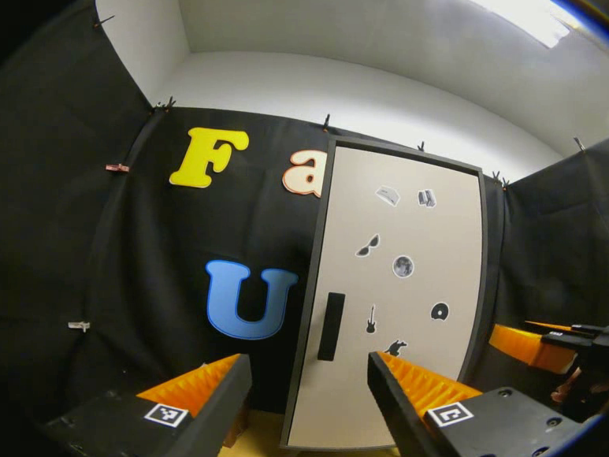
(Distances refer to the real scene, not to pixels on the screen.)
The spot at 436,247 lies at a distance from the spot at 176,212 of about eighty-five centimetres.
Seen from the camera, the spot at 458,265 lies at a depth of forty-five centimetres.
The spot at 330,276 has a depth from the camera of forty-five centimetres.
